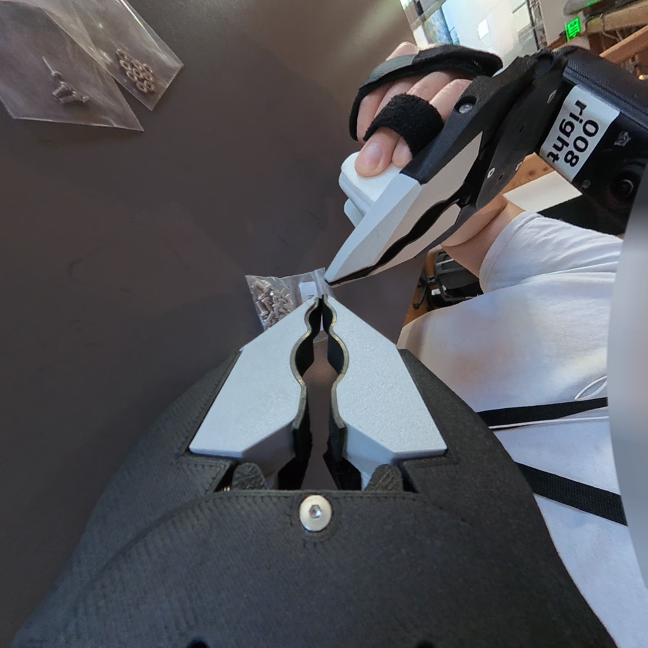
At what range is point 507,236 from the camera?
1.113 feet

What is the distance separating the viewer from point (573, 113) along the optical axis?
5.78 inches

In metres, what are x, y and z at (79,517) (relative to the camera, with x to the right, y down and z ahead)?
(-0.070, 0.056, 0.078)

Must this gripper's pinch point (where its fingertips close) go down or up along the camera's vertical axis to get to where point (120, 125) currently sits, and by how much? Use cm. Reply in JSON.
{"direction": "up", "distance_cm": 6.4}

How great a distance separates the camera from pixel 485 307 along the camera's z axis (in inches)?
11.51

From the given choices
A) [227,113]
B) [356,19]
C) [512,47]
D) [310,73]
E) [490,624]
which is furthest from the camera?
[512,47]

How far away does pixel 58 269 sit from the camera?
8.6 cm

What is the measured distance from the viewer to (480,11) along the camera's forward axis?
4.739 metres

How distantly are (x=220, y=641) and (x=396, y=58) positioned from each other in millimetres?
247

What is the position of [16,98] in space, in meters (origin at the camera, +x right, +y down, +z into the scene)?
(-0.097, -0.071, 0.086)

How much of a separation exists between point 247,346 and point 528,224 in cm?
38.6

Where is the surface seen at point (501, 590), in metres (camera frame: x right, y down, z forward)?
(0.027, 0.041, 0.041)

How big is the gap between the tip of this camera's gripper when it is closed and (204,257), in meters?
0.063

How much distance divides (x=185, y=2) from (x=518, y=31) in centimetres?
772.0

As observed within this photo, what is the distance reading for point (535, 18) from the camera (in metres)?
4.781

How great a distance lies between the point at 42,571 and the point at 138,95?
0.550 ft

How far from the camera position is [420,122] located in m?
0.130

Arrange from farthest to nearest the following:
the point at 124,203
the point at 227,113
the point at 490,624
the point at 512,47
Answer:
the point at 512,47, the point at 227,113, the point at 124,203, the point at 490,624

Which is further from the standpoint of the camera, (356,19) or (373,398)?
(356,19)

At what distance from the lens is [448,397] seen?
7.8 cm

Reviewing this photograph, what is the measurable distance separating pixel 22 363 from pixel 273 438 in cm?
7.4

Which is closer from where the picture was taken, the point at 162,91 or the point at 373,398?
the point at 373,398

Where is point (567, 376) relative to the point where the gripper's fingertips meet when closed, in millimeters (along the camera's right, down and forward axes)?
(190, 56, 59)

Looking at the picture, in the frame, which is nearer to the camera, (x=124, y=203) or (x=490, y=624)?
(x=490, y=624)

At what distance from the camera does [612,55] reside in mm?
2832

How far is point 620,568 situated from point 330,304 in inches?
8.40

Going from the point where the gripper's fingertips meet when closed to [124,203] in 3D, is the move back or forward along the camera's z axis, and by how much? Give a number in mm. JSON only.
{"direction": "back", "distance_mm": 49}
